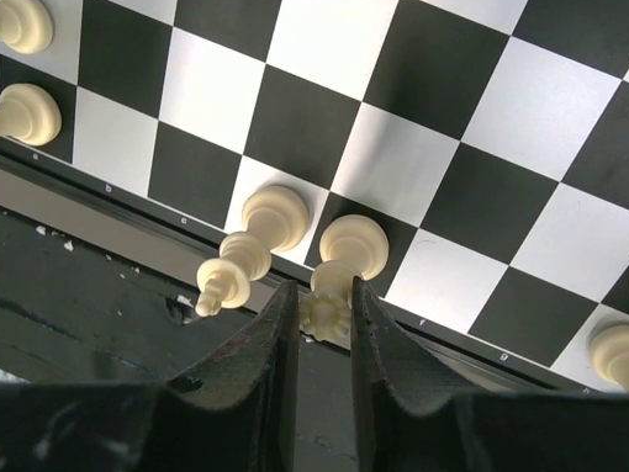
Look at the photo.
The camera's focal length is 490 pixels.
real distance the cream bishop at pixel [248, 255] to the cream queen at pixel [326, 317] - 3.2 centimeters
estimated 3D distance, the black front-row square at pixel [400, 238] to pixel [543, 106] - 6.6 centimeters
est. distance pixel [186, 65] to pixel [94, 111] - 4.6 centimeters
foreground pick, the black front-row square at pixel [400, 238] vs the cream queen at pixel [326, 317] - The cream queen
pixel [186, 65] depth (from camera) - 17.3 centimeters
